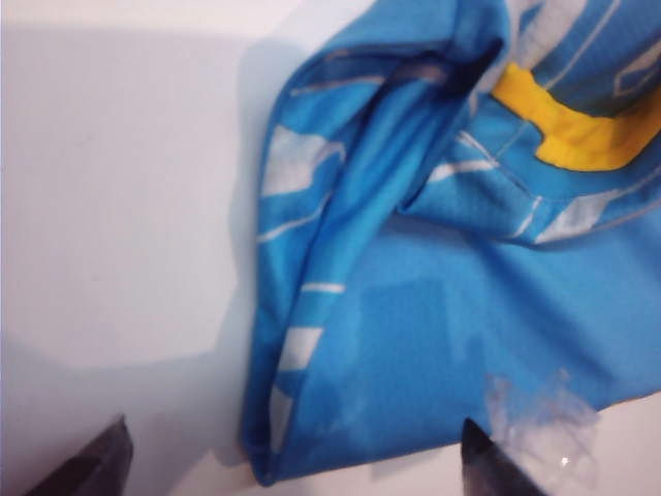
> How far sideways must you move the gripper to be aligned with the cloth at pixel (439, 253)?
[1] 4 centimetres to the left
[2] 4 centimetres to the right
2
